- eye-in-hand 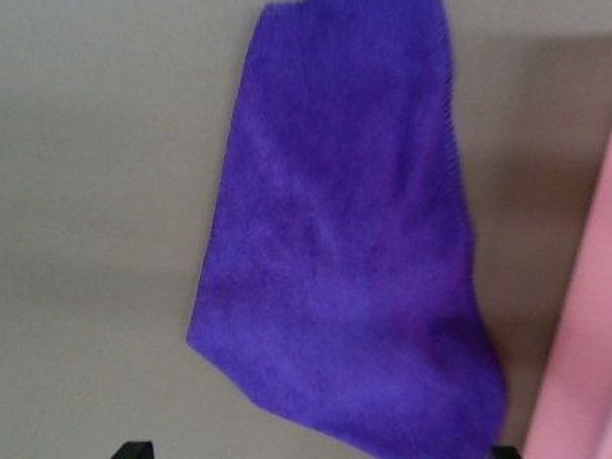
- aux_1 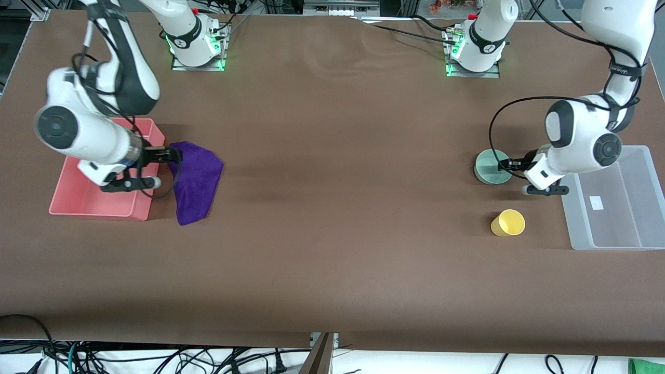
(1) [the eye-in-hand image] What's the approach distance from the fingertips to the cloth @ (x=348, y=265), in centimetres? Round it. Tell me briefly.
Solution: Around 16 centimeters forward.
